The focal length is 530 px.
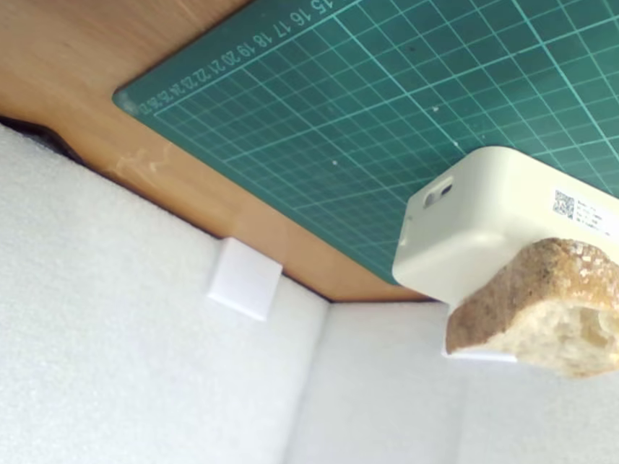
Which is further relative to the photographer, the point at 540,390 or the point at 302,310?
the point at 302,310

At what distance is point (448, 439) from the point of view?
481 millimetres

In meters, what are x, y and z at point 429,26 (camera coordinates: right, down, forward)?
(0.053, -0.091, 0.237)

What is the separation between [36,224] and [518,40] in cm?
40.1

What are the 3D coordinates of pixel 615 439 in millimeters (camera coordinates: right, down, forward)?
(221, 151, 375)

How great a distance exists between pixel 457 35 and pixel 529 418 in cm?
32.8

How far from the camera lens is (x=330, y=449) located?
1.892 feet

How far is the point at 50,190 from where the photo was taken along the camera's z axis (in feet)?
1.550

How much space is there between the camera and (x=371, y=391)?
576 mm

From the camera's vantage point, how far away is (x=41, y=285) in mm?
462

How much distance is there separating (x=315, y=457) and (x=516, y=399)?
0.804ft

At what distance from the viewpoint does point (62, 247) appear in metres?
0.476

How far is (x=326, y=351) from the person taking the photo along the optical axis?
2.140 feet

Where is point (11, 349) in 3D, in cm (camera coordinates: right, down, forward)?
(-23.7, 9.4, 44.2)

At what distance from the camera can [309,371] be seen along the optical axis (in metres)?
0.651

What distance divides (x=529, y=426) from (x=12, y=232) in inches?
17.66

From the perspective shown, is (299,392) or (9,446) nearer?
(9,446)

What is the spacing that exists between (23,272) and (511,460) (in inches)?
16.76

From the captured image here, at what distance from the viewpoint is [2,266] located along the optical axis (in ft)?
1.460

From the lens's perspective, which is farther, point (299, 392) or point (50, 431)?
point (299, 392)

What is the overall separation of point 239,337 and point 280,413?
4.22 inches
